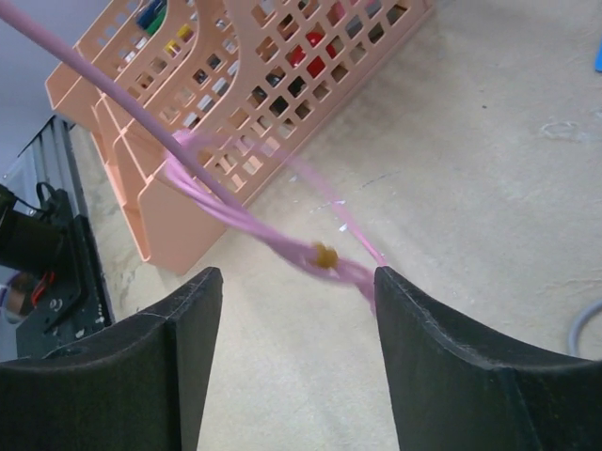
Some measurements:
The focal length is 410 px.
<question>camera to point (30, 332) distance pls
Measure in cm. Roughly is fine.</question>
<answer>Approximately 45 centimetres.</answer>
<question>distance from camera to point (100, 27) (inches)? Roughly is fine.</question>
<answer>About 19 inches.</answer>
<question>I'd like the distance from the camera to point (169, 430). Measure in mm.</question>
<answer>Approximately 86 millimetres.</answer>
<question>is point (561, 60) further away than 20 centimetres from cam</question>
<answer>yep</answer>
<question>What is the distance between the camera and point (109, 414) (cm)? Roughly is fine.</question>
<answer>I'd say 6 centimetres.</answer>
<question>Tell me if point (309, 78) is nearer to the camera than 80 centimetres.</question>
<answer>yep</answer>
